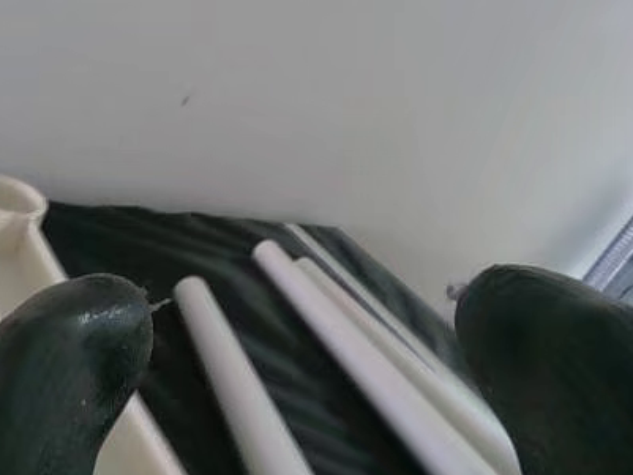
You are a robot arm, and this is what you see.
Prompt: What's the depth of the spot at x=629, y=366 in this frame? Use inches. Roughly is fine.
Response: About 3 in from the camera.

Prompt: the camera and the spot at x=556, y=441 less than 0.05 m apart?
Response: No

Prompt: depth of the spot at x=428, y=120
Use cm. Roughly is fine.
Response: Estimated at 92 cm.

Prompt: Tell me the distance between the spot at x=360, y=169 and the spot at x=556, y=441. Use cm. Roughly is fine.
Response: Roughly 83 cm in a straight line.

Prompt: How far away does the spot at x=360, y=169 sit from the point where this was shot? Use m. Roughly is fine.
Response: 0.90 m.

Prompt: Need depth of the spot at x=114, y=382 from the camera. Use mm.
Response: 84 mm or so.

